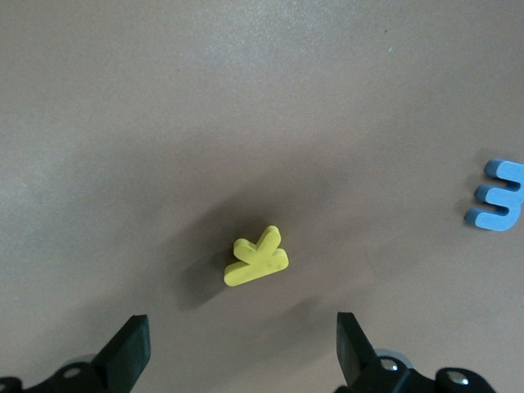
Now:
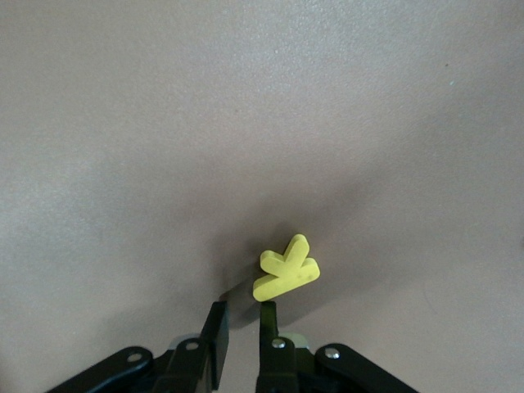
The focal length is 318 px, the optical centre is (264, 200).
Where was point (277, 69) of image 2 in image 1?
[220, 28]
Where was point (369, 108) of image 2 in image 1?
[312, 71]
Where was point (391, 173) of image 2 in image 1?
[334, 137]
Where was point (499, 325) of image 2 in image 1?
[435, 285]
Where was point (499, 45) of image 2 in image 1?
[435, 13]
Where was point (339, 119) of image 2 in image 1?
[282, 81]
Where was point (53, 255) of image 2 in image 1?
out of view
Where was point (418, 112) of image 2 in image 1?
[359, 77]
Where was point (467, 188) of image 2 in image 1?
[406, 154]
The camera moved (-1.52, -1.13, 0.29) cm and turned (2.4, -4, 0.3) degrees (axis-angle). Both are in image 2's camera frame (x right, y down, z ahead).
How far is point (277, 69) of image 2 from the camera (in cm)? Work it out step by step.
Same point in image 1: (220, 28)
Lens distortion: small
Without the rotation = (220, 28) rotated by (-2.4, 4, -0.3) degrees = (242, 46)
Parallax in x = 242 − 277 = -35 px
Pixels from centre = 242 − 264 = -22 px
Depth = (focal length × move right − pixels from centre × move ahead) / parallax = (318 × (-1.52) − (-22) × 0.29) / (-35) = (-483.36 − (-6.38)) / (-35) = -476.98 / (-35) = 13.6 cm
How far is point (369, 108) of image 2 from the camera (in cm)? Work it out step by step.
Same point in image 1: (312, 71)
Lens distortion: small
Without the rotation = (312, 71) rotated by (-2.4, 4, -0.3) degrees = (333, 84)
Parallax in x = 333 − 369 = -36 px
Pixels from centre = 333 − 264 = 69 px
Depth = (focal length × move right − pixels from centre × move ahead) / parallax = (318 × (-1.52) − 69 × 0.29) / (-36) = (-483.36 − 20.01) / (-36) = -503.37 / (-36) = 14.0 cm
